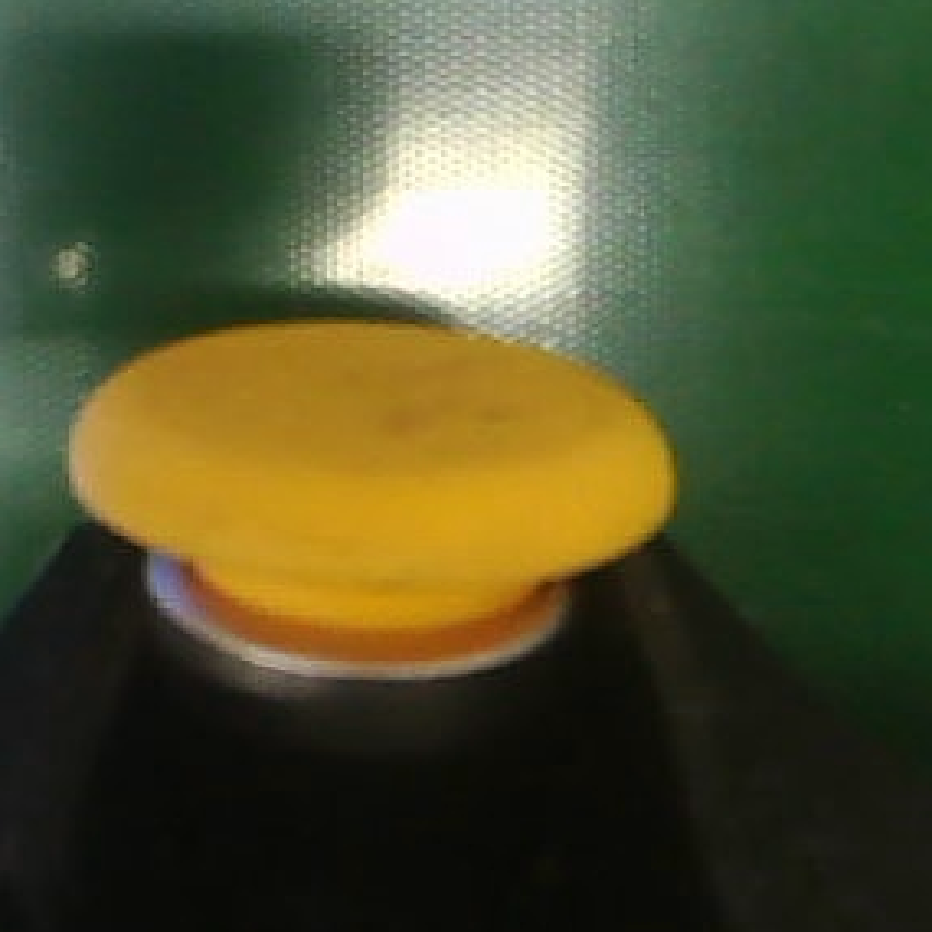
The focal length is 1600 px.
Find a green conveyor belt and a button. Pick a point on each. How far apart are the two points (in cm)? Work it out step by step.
Green conveyor belt: at (887, 348), depth ≈ 15.3 cm
Button: at (371, 472), depth ≈ 10.7 cm
Gap across the image ≈ 5.0 cm
Depth gap = 15.3 - 10.7 = 4.6 cm
Straight-line distance = sqrt(gap across the image^2 + depth gap^2) = sqrt(5.0^2 + 4.6^2) = 6.8 cm
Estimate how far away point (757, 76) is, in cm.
15.1
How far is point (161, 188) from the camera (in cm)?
14.6
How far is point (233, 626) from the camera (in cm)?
10.7
